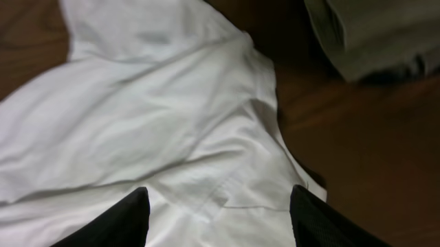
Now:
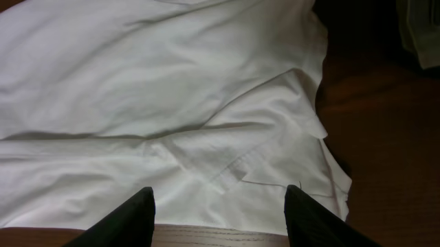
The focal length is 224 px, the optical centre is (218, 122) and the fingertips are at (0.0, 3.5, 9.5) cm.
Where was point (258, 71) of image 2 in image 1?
[221, 105]
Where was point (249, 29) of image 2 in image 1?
[207, 73]
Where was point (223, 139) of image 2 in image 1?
[201, 171]
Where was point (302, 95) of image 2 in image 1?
[257, 120]
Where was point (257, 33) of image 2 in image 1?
[214, 75]
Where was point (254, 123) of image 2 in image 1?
[226, 152]
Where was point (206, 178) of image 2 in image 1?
[191, 209]
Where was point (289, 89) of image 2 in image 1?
[247, 117]
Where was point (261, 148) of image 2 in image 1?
[237, 174]
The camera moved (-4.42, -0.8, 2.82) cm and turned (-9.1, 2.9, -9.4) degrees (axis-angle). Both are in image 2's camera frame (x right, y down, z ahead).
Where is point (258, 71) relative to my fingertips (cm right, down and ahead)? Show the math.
Match in image 1: (221, 105)
Lens distortion: small
With the camera's turn undone = (221, 105) rotated by (9.1, -2.9, 9.4) degrees = (215, 68)
Parallax in x = 215 − 258 = -43 px
Pixels from centre = 215 − 218 = -3 px
Depth = (focal length × move right − pixels from centre × move ahead) / parallax = (224 × (-4.42) − (-3) × 2.82) / (-43) = (-990.08 − (-8.46)) / (-43) = -981.62 / (-43) = 22.8 cm
Right of the camera = (x − centre x) × depth / focal length = (258 − 218) × 22.8 / 224 = 4.1 cm
Down from the camera = (y − centre y) × depth / focal length = (71 − 122) × 22.8 / 224 = -5.2 cm
From the fingertips = (right, down, depth) − fingertips = (4.1, -5.2, 22.8) − (0.0, 3.5, 9.5) = (4.1, -8.7, 13.3) cm
Between the fingers? no
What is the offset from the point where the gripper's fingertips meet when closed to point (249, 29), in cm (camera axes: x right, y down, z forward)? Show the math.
Match in image 1: (207, 73)
Lens distortion: small
With the camera's turn undone = (207, 73) rotated by (9.1, -2.9, 9.4) degrees = (206, 32)
Parallax in x = 206 − 249 = -43 px
Pixels from centre = 206 − 218 = -12 px
Depth = (focal length × move right − pixels from centre × move ahead) / parallax = (224 × (-4.42) − (-12) × 2.82) / (-43) = (-990.08 − (-33.84)) / (-43) = -956.24 / (-43) = 22.2 cm
Right of the camera = (x − centre x) × depth / focal length = (249 − 218) × 22.2 / 224 = 3.1 cm
Down from the camera = (y − centre y) × depth / focal length = (29 − 122) × 22.2 / 224 = -9.2 cm
From the fingertips = (right, down, depth) − fingertips = (3.1, -9.2, 22.2) − (0.0, 3.5, 9.5) = (3.1, -12.7, 12.7) cm
Between the fingers? no
